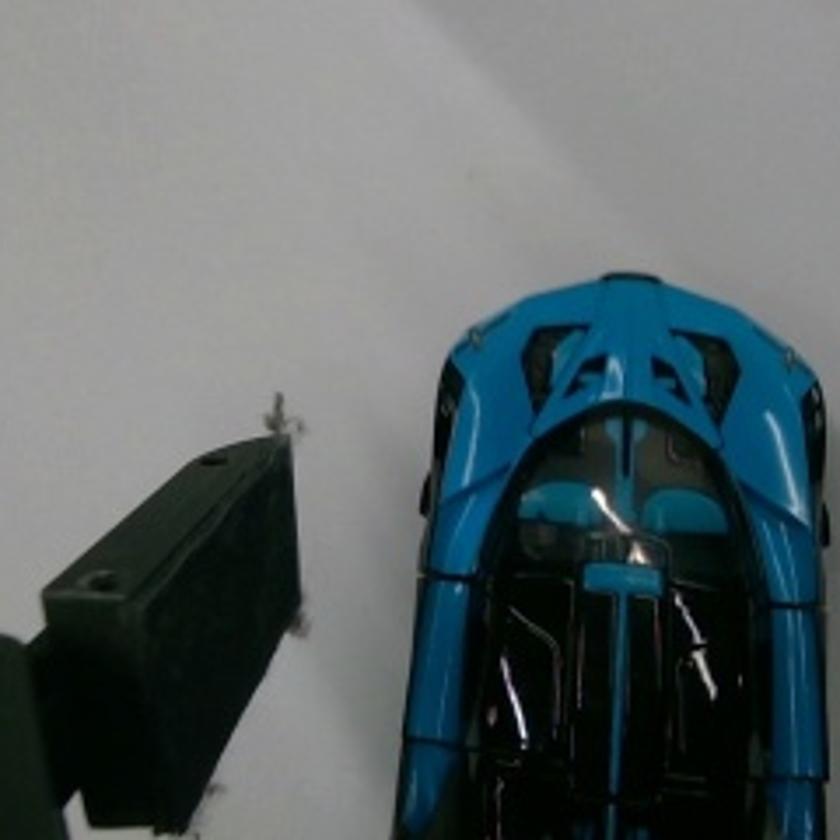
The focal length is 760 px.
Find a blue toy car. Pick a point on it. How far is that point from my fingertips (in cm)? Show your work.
Where the fingertips would meet: at (573, 464), depth ≈ 11.2 cm
Blue toy car: at (614, 691), depth ≈ 10.9 cm
Forward = object depth − fingertip depth = 10.9 − 11.2 = -0.3 cm
Right of the fingertips ≈ 0.6 cm
Down from the fingertips ≈ 3.3 cm
Total distance = √(forward² + right² + down²) = √((-0.3)² + 0.6² + 3.3²) = 3.4 cm
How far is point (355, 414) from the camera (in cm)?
15.8
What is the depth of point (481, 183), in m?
0.175
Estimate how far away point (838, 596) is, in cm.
14.1
